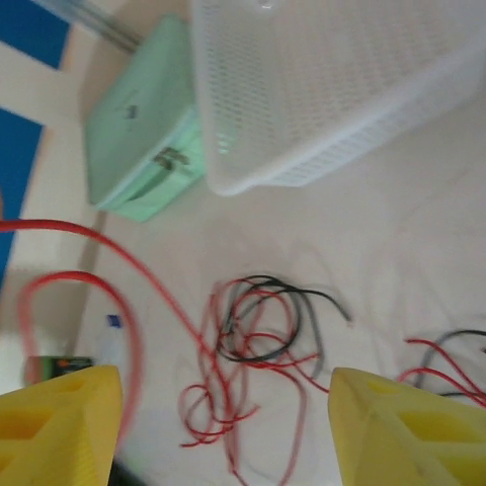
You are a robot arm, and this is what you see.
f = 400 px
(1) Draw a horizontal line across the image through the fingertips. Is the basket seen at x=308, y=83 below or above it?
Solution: Above.
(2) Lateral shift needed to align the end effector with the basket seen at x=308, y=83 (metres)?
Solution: Right by 0.096 metres.
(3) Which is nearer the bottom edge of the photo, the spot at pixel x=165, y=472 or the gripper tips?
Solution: The spot at pixel x=165, y=472.
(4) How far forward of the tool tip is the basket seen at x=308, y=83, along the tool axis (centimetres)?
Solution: 42.1 centimetres.
